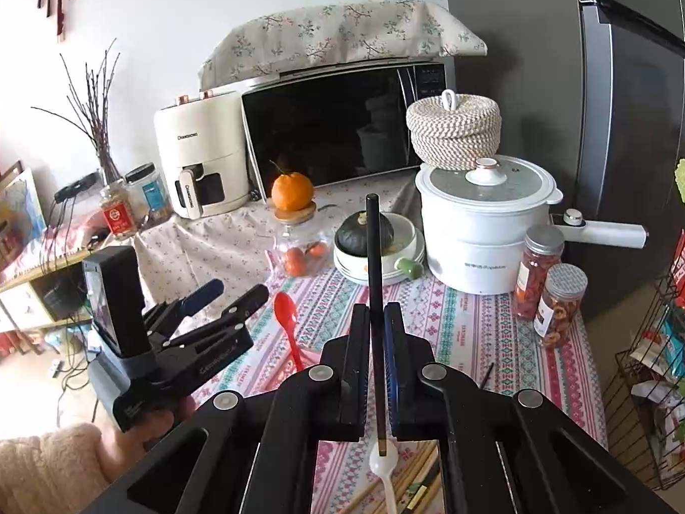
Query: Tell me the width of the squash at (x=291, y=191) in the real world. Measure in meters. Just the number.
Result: 0.079
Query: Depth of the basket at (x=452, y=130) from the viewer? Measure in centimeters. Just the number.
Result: 44.3
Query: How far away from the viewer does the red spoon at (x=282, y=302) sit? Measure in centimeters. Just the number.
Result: 33.8
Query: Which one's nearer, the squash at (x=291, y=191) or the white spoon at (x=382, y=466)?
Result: white spoon
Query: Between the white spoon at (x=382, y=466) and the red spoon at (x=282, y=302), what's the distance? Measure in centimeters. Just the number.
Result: 22.5
